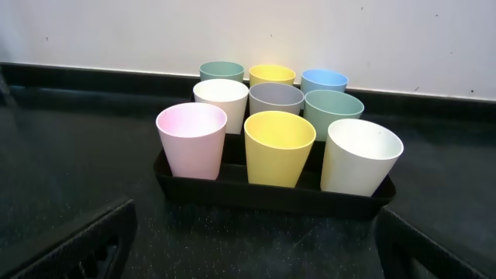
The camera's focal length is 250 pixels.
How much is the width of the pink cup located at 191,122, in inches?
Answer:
2.6 inches
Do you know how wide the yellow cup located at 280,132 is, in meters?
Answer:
0.062 meters
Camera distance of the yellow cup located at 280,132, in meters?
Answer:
0.294 meters
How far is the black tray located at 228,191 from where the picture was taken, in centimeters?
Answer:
26.7 centimeters
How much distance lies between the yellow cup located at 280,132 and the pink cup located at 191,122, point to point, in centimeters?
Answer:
10.4 centimeters
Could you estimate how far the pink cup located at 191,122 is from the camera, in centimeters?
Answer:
29.5 centimeters
